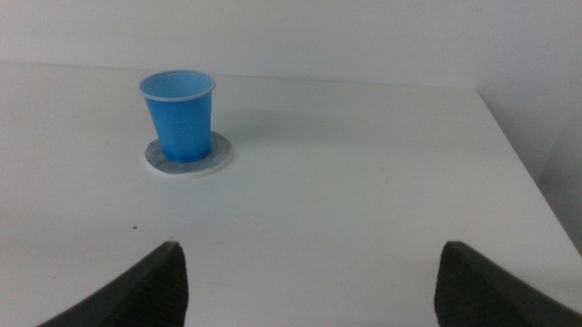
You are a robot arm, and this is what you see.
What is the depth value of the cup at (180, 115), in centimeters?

Roughly 37.3 centimeters.

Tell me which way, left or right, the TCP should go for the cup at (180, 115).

Left.

